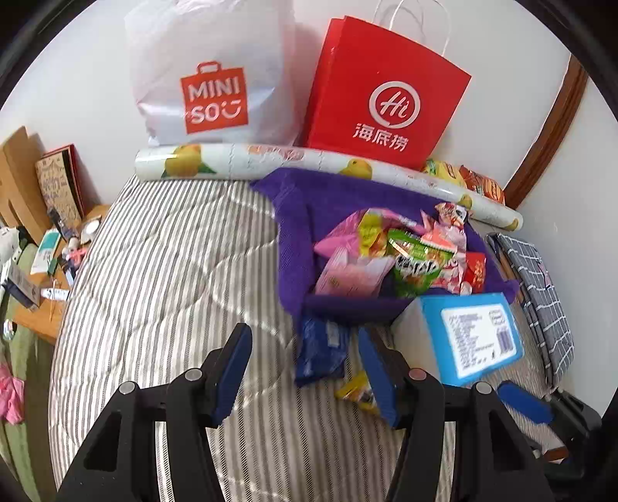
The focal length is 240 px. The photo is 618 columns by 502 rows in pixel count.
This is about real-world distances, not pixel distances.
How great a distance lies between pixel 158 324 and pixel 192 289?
0.049 meters

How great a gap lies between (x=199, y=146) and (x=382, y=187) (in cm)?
27.5

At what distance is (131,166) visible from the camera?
0.407m

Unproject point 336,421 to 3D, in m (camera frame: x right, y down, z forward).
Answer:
(0.026, 0.126, 0.166)

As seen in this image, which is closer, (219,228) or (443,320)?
(443,320)

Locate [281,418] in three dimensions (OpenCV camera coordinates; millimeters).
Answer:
(-18, 119, 161)

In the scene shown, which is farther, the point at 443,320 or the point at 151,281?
the point at 151,281

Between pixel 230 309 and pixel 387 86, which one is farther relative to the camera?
pixel 387 86

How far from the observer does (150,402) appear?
0.199ft

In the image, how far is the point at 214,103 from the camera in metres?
0.242

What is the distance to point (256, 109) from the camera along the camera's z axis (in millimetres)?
259

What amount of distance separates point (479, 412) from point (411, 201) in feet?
1.190

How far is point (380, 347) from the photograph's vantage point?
9.2 cm

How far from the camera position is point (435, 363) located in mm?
154

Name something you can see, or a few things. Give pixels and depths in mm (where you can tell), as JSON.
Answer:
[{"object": "purple cloth basket", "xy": [298, 248], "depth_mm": 218}, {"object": "blue box", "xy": [471, 336], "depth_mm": 171}, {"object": "cluttered side table", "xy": [46, 262]}, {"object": "fruit-print roll", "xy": [270, 162], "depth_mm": 295}, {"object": "dark blue packet", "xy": [321, 351], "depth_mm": 175}, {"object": "red paper bag", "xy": [387, 97], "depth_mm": 271}]

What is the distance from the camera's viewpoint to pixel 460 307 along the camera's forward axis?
18.8 centimetres

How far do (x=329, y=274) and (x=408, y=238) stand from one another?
9.2 centimetres

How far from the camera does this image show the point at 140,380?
0.487 feet
